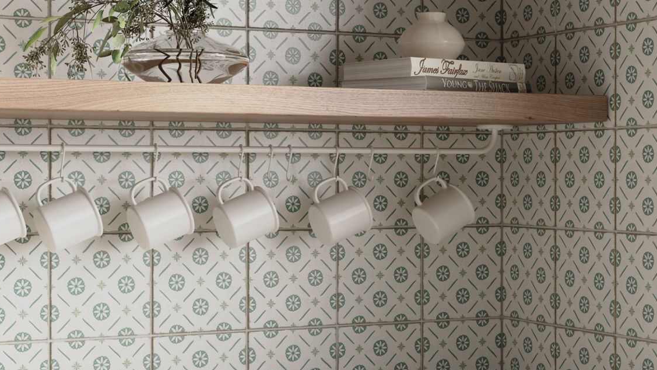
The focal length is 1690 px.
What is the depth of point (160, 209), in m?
2.339
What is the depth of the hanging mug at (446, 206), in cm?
249.9
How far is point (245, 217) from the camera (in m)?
2.382
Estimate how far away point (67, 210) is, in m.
2.296
